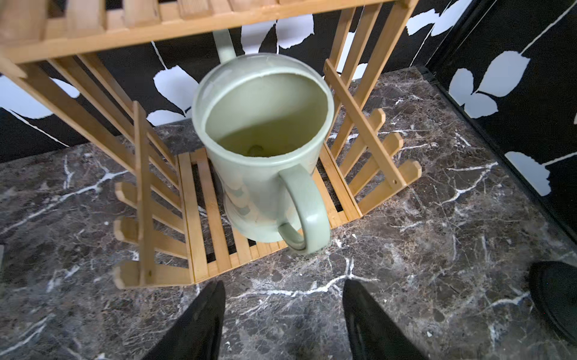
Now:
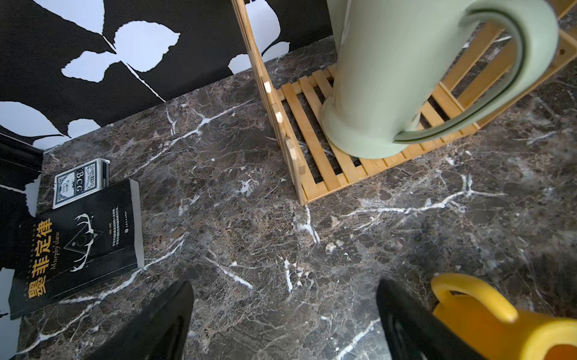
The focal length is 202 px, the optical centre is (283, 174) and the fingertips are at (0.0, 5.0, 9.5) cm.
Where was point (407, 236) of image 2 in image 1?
[290, 322]
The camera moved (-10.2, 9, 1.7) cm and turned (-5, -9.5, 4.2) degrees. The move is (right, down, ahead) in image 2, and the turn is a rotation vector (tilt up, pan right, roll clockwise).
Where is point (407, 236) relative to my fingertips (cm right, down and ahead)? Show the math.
Match in image 1: (290, 322)
Lens distortion: small
Without the rotation = (290, 322) rotated by (5, 9.5, -4.2) degrees = (333, 297)
Parallax in x = 333 − 407 = -74 px
Pixels from centre = 333 − 283 = 50 px
Depth = (focal length × move right − pixels from centre × move ahead) ÷ parallax = (202 × (-10.2) − 50 × 1.7) ÷ (-74) = (-2060.4 − 85) ÷ (-74) = -2145.4 ÷ (-74) = 29.0 cm
Right of the camera ≈ 17.9 cm
Down from the camera ≈ 8.4 cm
Offset = (right, down, depth) − fingertips = (17.9, 8.4, 29.0) − (0.0, 5.0, 9.5) = (17.9, 3.4, 19.5) cm
Between the fingers? no
